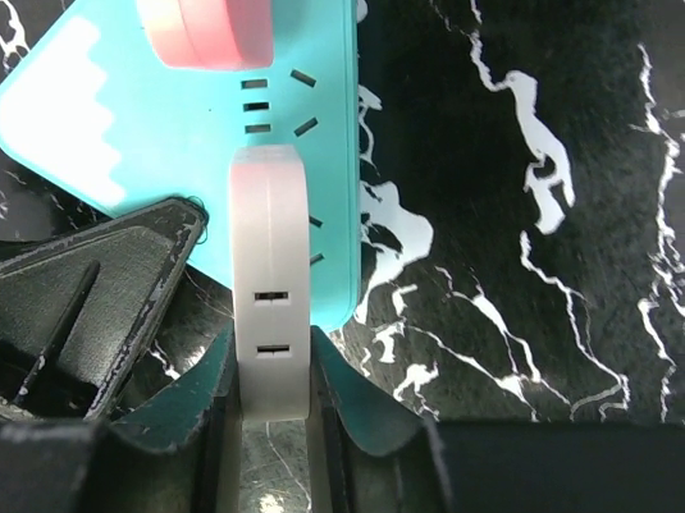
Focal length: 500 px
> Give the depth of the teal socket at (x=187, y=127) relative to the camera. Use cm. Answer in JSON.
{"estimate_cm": 15.2}
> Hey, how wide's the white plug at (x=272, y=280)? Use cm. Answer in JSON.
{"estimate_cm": 1.7}
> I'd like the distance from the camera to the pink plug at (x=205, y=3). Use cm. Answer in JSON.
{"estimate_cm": 9.8}
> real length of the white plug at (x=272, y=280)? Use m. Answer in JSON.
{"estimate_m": 0.068}
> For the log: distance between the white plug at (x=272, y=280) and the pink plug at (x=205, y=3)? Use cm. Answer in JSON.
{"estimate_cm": 5.8}
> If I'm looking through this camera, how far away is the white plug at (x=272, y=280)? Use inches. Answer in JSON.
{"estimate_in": 4.4}
